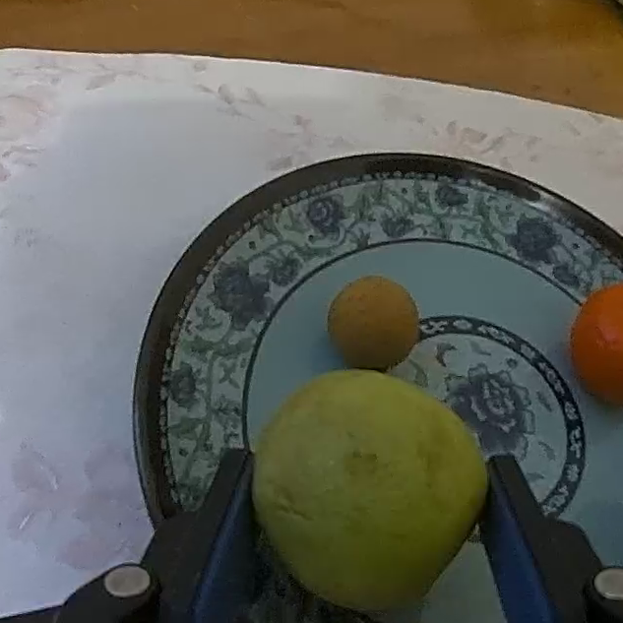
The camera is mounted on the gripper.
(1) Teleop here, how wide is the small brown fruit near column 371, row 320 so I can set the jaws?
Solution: Approximately 2.2 centimetres.
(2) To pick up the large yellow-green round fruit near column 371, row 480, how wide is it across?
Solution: Approximately 4.1 centimetres.
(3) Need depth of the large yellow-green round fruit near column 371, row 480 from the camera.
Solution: Approximately 9.5 centimetres.
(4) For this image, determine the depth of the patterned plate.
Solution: Approximately 19.3 centimetres.
